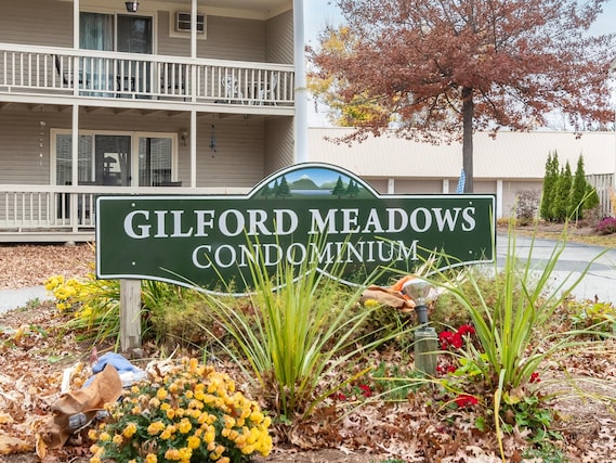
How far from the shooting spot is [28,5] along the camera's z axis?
18189 millimetres

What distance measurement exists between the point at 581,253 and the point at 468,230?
12187mm

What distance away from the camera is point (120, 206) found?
226 inches

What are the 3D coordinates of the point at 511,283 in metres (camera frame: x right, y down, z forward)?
(1.03, 0.26, 3.88)

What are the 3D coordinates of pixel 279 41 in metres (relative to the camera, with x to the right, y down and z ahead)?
(-0.71, -4.75, 19.24)

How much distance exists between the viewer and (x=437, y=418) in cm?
426

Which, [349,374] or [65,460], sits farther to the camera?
[349,374]

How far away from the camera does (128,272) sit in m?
5.71

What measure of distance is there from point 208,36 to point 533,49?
1236 cm

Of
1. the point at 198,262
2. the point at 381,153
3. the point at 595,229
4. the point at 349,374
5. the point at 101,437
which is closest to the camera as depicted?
the point at 101,437

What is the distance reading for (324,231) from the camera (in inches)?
252

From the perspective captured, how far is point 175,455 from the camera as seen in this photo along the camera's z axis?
10.4 ft

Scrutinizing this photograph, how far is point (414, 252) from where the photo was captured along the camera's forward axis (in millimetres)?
6593

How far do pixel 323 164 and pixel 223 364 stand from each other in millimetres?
2125

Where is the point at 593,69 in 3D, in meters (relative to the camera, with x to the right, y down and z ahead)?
(9.77, -5.52, 26.20)

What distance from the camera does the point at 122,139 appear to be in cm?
1913

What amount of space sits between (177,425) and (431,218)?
3939mm

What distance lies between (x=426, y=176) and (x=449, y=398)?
32.8 metres

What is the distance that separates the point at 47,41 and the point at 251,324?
14984 millimetres

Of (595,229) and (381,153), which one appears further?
(381,153)

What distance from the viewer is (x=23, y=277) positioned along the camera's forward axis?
12.0 m

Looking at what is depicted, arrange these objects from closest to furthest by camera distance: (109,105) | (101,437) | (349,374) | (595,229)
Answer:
1. (101,437)
2. (349,374)
3. (109,105)
4. (595,229)

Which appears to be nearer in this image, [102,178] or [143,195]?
[143,195]
